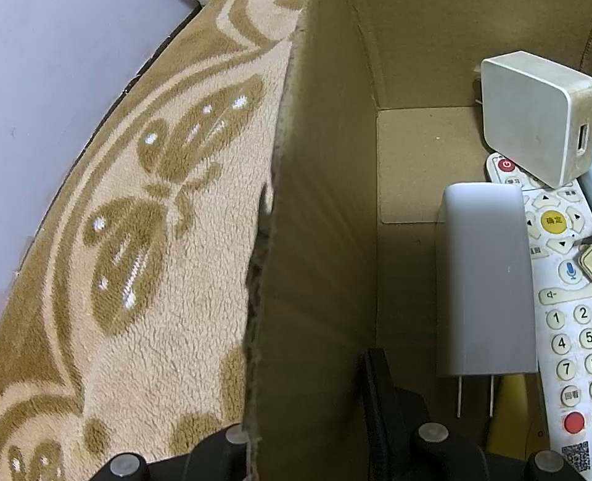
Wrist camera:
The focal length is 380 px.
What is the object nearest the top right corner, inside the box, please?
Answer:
A white USB charger
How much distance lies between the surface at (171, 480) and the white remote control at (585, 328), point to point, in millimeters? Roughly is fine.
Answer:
136
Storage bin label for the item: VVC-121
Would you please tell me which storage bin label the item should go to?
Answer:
The item should go to the bin labelled VVC-121.
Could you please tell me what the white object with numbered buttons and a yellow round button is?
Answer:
It is a remote control.
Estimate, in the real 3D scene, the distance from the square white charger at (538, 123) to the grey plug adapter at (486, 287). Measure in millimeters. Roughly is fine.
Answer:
72
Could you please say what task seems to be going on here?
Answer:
Sorting items in a cardboard box
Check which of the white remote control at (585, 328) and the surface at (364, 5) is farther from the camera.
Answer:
surface at (364, 5)
